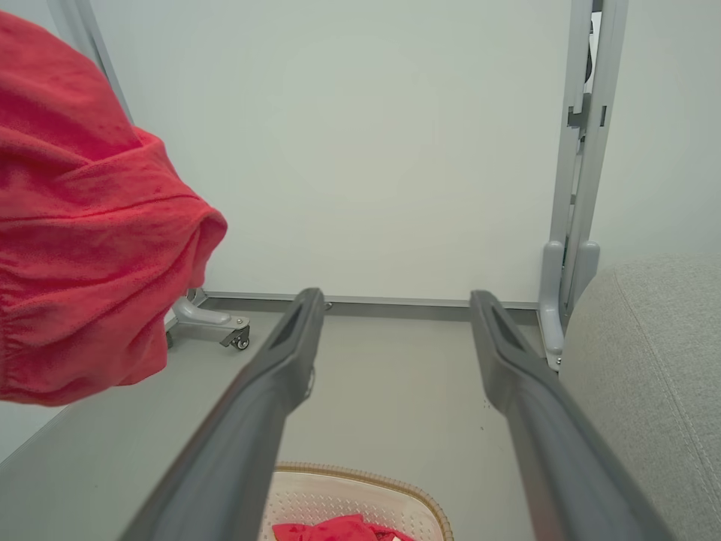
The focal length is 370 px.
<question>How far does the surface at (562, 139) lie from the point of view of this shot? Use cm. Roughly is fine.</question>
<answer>66 cm.</answer>
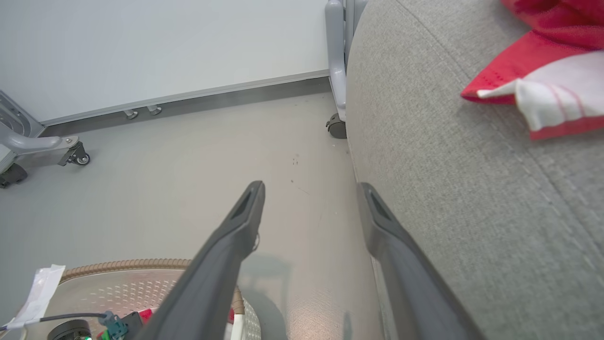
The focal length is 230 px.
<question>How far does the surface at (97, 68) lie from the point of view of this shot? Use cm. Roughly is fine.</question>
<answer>59 cm.</answer>
